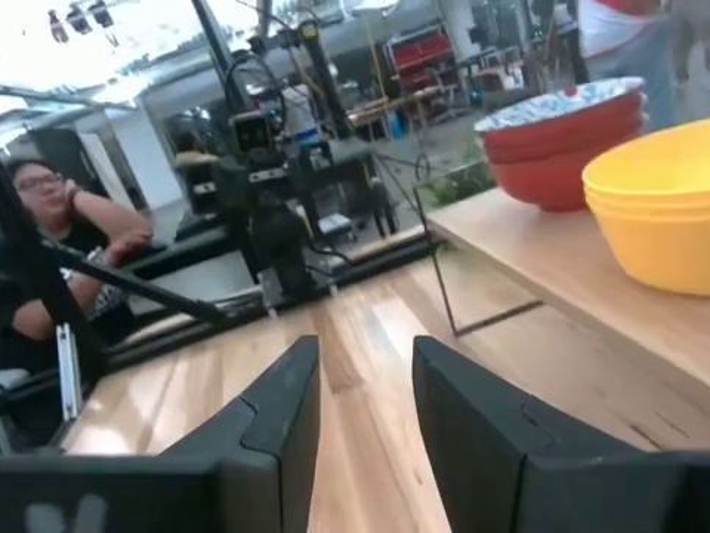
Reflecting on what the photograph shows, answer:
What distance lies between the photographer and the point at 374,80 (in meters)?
4.72

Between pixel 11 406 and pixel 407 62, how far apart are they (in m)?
4.61

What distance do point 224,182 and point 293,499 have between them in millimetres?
528

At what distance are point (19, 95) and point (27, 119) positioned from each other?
7.83 inches

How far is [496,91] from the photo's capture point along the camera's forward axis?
4662mm

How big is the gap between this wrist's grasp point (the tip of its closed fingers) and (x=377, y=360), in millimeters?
460

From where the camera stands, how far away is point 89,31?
156.25 inches

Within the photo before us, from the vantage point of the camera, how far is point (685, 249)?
0.23m

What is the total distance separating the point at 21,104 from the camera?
394.8cm

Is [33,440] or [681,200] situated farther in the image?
[33,440]

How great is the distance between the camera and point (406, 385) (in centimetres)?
49.8

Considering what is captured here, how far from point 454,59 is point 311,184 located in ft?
14.88

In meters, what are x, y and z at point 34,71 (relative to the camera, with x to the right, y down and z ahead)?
(-2.756, -1.677, 3.924)

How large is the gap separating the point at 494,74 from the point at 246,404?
199.84 inches

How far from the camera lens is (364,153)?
1.25 metres

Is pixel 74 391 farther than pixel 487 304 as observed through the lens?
Yes

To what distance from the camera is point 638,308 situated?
0.25 meters

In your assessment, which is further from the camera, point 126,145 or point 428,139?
point 428,139

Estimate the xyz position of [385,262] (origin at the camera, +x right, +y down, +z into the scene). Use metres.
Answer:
(0.049, -0.006, 0.811)

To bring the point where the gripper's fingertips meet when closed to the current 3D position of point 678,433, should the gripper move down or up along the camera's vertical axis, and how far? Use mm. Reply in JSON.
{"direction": "down", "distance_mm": 98}

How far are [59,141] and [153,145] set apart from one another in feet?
2.87

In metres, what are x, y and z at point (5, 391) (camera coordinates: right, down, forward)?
(-0.593, 0.212, 0.766)

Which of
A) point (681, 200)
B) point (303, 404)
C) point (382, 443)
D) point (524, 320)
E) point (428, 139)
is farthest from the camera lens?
point (428, 139)

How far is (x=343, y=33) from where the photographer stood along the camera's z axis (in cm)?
458.0

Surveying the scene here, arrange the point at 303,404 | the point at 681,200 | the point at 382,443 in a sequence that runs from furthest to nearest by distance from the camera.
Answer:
1. the point at 382,443
2. the point at 681,200
3. the point at 303,404

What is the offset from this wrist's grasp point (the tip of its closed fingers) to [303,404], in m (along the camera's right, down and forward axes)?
(-0.010, 0.002, -0.035)

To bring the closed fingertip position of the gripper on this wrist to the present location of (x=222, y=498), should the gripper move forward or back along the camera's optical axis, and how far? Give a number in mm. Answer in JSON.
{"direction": "back", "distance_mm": 73}
